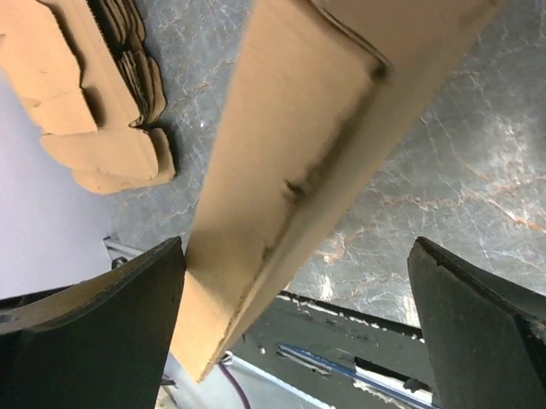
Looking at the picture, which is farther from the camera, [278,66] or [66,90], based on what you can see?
[66,90]

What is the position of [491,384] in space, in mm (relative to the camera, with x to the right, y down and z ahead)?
(47, 39, 83)

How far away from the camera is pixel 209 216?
12.8cm

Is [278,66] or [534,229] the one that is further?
[534,229]

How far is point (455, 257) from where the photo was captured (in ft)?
0.376

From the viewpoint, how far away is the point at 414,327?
0.863 feet

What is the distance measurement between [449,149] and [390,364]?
0.179 metres

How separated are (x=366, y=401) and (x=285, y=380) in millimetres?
117

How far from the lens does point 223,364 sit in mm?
540

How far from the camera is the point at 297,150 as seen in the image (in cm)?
9.1

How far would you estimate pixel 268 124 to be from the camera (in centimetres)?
9.4

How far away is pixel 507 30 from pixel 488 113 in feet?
0.115

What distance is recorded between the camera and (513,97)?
165 mm

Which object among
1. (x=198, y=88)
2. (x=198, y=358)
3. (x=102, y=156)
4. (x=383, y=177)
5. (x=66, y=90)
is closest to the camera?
(x=198, y=358)

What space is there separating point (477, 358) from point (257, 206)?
66 mm

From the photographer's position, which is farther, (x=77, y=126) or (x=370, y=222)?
(x=77, y=126)

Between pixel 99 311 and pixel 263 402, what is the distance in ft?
1.519

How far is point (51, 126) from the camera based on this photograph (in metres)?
0.580

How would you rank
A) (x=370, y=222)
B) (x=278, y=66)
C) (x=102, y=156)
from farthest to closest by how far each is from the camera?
1. (x=102, y=156)
2. (x=370, y=222)
3. (x=278, y=66)

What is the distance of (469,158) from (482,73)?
4.1 cm

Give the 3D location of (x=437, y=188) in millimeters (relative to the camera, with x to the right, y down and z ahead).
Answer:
(89, -9, 210)

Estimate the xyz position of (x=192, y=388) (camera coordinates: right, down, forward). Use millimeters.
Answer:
(-138, 318, 703)

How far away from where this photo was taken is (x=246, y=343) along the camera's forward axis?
18.14 inches
